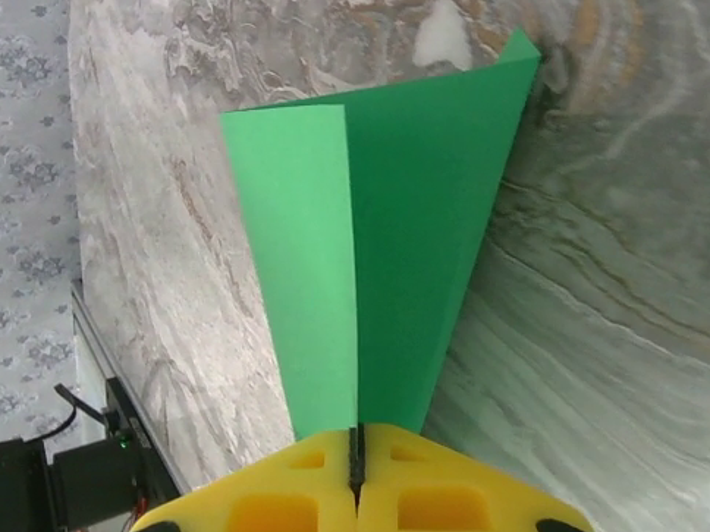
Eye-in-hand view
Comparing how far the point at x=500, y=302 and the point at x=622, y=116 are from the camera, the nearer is the point at x=622, y=116.
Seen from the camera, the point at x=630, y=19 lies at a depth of 10.6 cm.
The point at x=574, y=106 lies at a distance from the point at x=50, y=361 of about 76.0 cm.
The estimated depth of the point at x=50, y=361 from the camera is 72.5 cm.
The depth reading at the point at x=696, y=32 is 9.7 cm.
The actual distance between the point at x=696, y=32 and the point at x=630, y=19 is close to 1.3 cm.
